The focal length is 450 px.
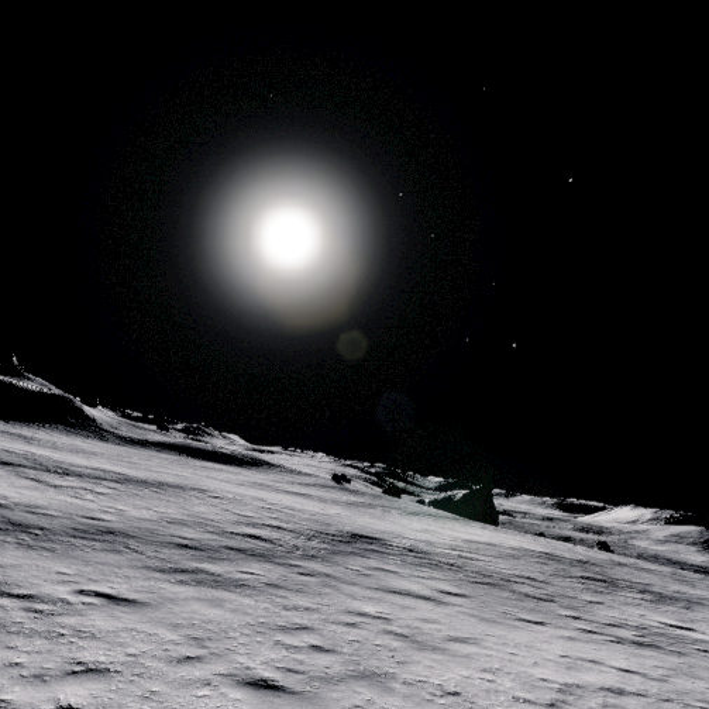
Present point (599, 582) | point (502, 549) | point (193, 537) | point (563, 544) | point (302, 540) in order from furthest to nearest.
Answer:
point (563, 544), point (502, 549), point (599, 582), point (302, 540), point (193, 537)

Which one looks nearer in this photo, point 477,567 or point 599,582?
point 477,567

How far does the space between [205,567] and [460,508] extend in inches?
2545

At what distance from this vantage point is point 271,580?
11944 mm

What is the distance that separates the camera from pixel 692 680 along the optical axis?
10003mm

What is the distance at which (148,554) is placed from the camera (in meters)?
12.2

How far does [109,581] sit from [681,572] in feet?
160

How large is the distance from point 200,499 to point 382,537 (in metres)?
10.5

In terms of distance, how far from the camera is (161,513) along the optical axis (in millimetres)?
18741

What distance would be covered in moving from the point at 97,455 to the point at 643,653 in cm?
4152

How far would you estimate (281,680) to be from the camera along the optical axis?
248 inches

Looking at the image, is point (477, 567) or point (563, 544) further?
point (563, 544)

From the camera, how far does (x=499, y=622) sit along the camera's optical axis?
12.0 m

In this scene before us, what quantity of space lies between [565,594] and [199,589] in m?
16.3

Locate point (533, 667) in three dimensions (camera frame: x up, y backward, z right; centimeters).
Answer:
(-650, -880, 369)

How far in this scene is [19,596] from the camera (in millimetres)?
7715

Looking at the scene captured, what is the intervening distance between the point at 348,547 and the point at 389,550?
2.54m

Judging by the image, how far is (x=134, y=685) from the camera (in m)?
5.47

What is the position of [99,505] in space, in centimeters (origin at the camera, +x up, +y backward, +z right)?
(-613, -1792, -1003)

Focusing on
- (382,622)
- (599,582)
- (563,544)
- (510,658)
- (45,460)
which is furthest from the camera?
(563,544)

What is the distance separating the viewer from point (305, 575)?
13.1m

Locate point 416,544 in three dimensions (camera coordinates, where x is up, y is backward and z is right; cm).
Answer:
(-1093, -2471, 354)

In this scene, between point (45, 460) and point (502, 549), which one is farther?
point (502, 549)
